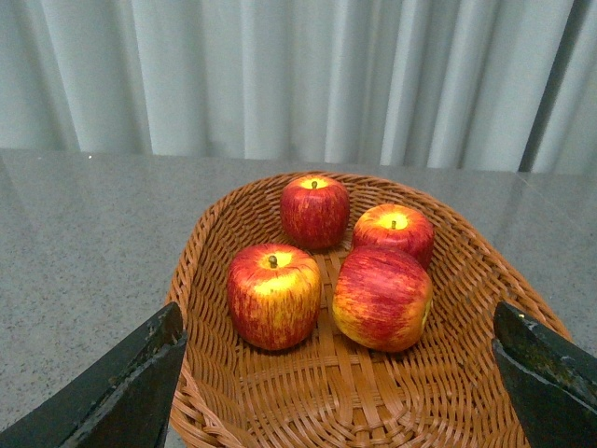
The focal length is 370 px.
Do you think the spot at (444, 228) or the apples near (272, 294) is closer to the camera? Answer: Should be the apples near (272, 294).
Is the camera closer to the spot at (467, 66) than to the spot at (266, 242)? Answer yes or no. Answer: no
What's the z-distance of the spot at (539, 315) from the camera? Answer: I'd say 223 mm.
How far are the spot at (467, 66) and the apples near (272, 294) from each other? Answer: 522 mm
How much distance separates the camera from the spot at (378, 113)? Answer: Estimated at 640 mm.
What depth would a depth sensor at the camera report for the spot at (215, 184)? Answer: Looks like 554 mm.
Let me check the distance from the spot at (540, 264) to the spot at (539, 315). Answer: Approximately 209 mm.
